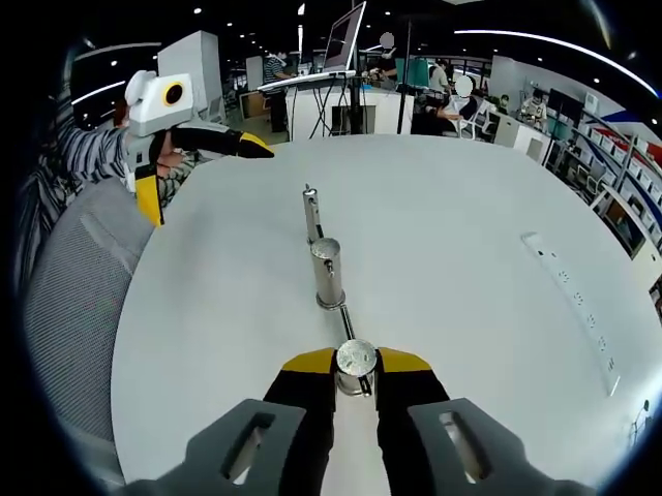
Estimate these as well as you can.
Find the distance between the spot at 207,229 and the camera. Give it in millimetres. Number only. 260
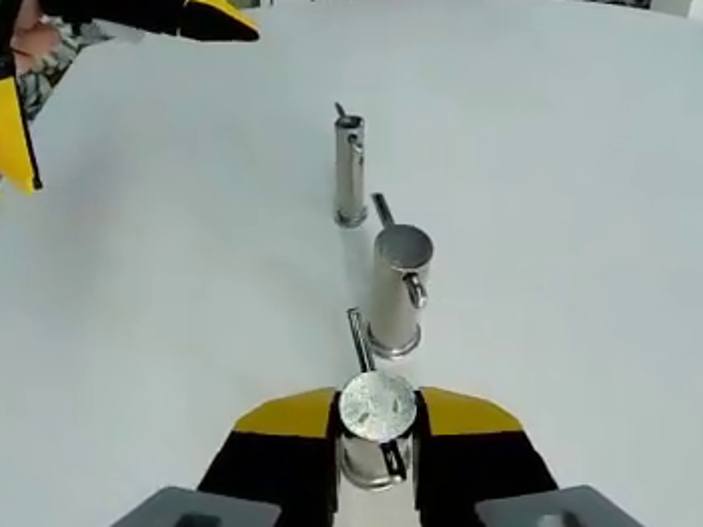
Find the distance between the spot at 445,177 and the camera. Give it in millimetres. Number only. 253
